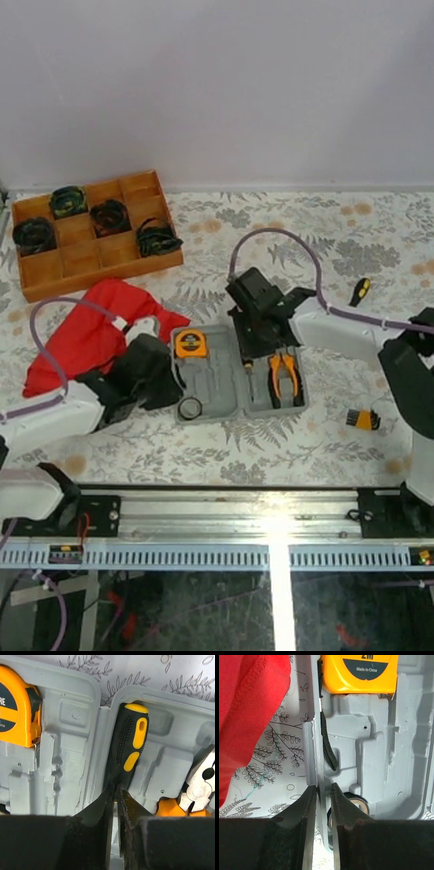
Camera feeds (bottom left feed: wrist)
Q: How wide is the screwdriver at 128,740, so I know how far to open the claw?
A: Approx. 0.9 in.
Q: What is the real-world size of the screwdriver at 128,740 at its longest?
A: Approx. 2.3 in.
